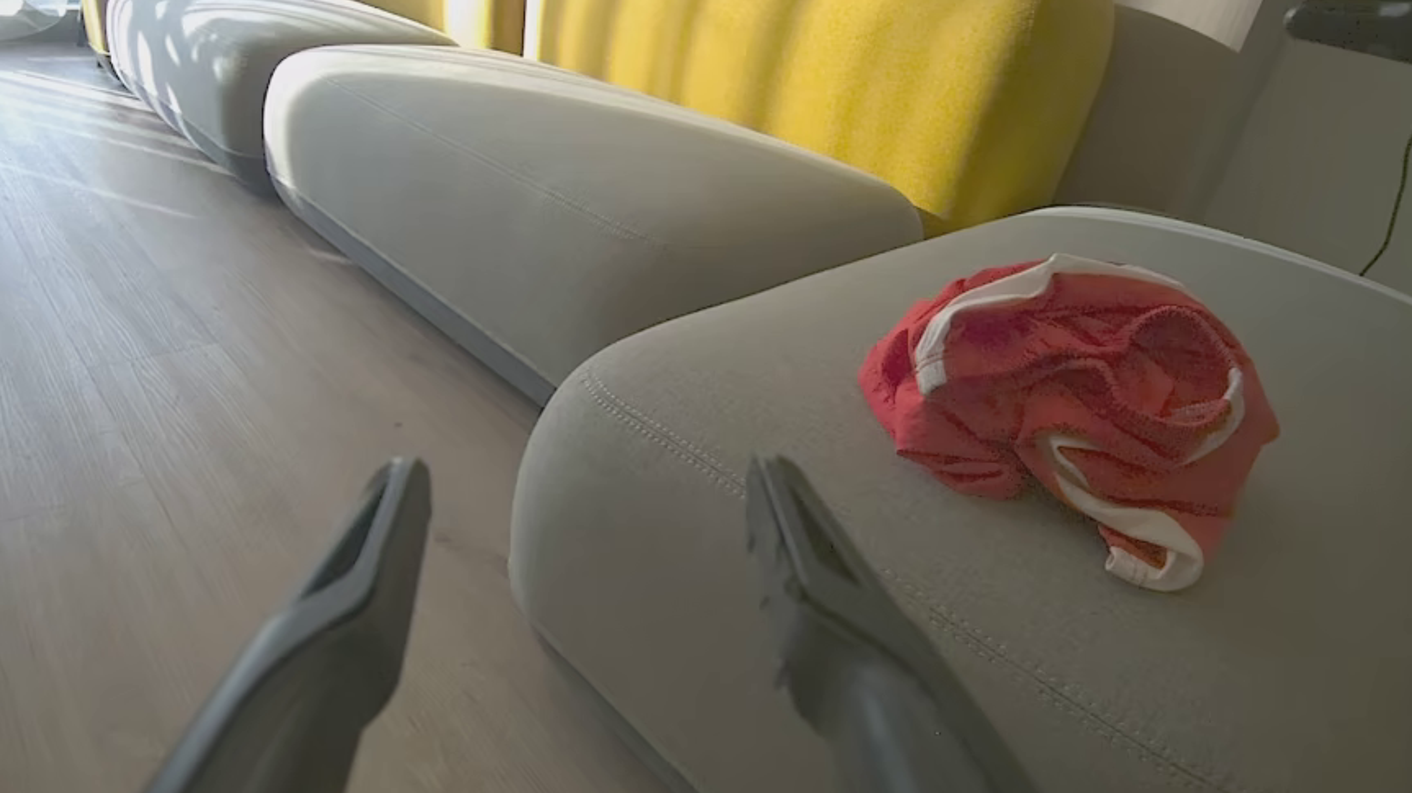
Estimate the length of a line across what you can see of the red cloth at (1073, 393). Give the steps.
Physical size ≈ 13.0 cm
Edge pixels: (1030, 474), (1140, 270)
Apparent size = √((1140 − 1030)² + (474 − 270)²) = 232 px
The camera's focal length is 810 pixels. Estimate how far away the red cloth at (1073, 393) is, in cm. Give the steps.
Depth = focal length × physical size / apparent size = 810 × 13.0 / 232 = 45.4 cm
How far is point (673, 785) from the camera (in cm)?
60.1
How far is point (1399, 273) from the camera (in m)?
1.163
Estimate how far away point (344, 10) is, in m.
1.908
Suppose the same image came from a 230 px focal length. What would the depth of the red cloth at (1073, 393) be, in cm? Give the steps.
Depth = focal length × physical size / apparent size = 230 × 13.0 / 232 = 12.9 cm
